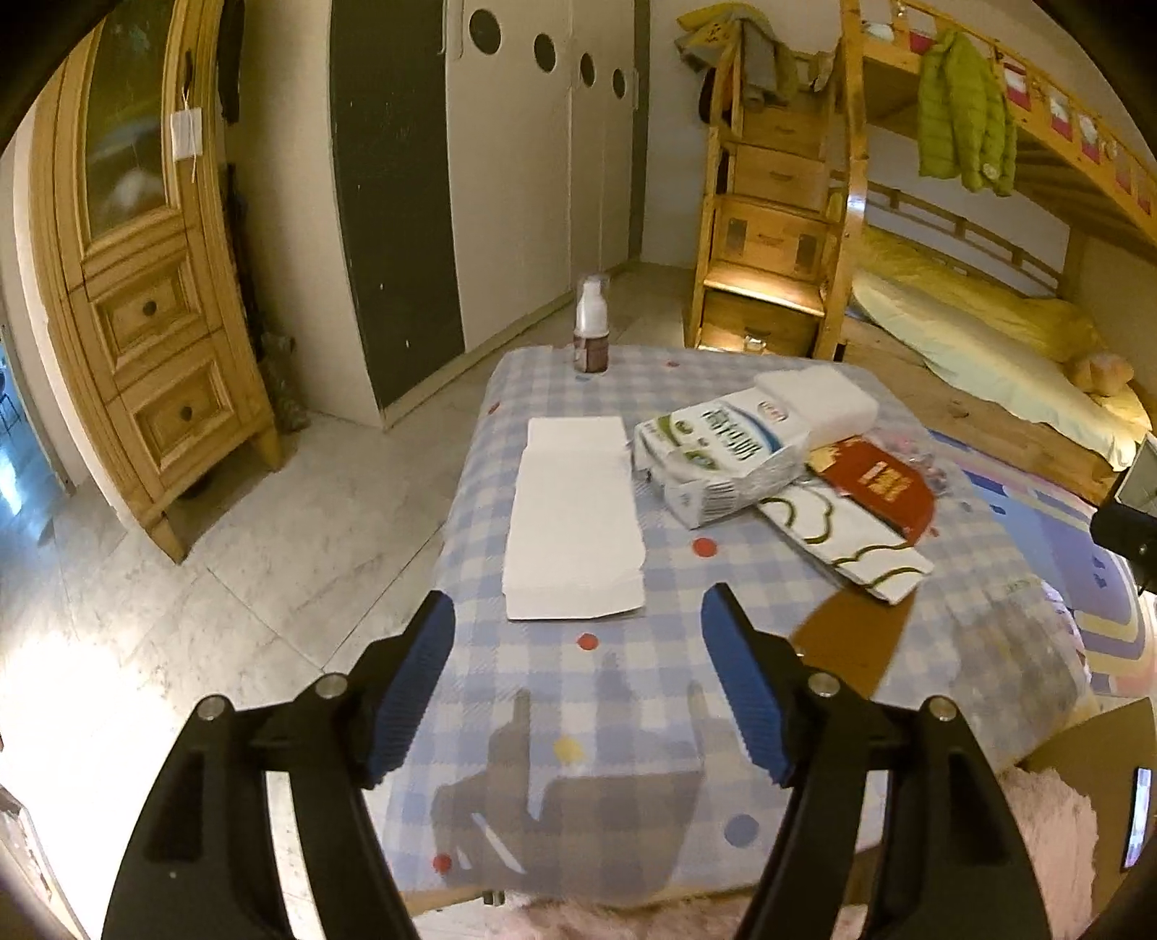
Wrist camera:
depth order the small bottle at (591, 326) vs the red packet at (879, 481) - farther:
small bottle
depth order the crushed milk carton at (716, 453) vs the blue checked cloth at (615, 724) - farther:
crushed milk carton
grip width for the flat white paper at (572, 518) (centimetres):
7.7
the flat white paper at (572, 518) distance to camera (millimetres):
267
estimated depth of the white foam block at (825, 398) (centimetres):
29.7
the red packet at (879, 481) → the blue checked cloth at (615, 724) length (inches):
9.7
